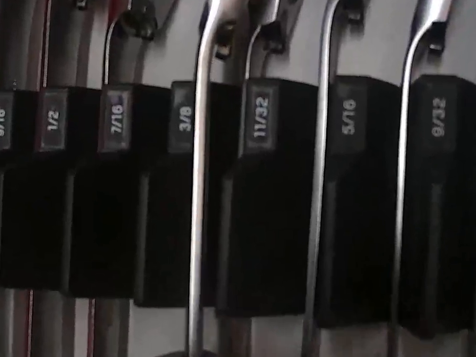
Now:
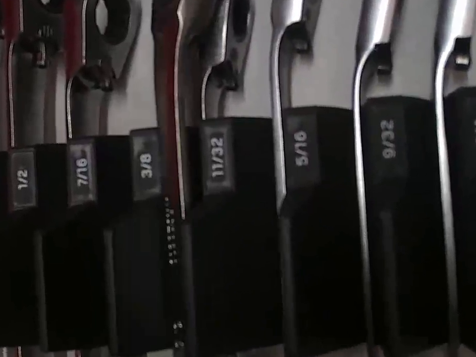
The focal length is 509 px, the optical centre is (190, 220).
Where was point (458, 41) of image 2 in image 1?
moved
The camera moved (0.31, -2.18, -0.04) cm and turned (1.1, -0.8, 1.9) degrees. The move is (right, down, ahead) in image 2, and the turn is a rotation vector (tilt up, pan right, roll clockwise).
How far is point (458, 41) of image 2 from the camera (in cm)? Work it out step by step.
In image 1: it moved, so can't triangulate
Depth by eye ≈ 10.8 cm
